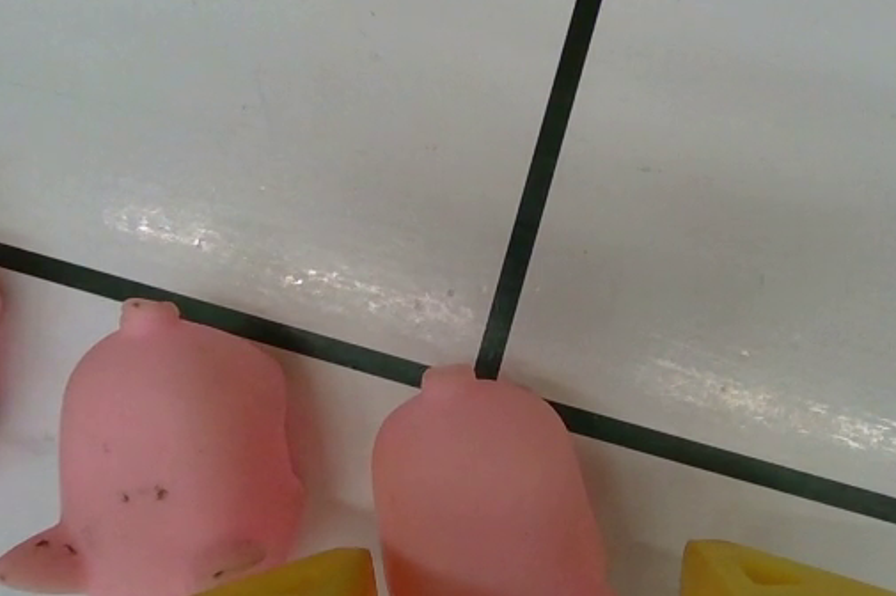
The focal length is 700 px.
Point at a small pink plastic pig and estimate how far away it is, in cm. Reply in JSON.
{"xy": [181, 488], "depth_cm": 9.1}
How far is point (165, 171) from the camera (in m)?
0.116
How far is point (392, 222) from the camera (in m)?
0.114
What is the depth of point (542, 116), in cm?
11.2
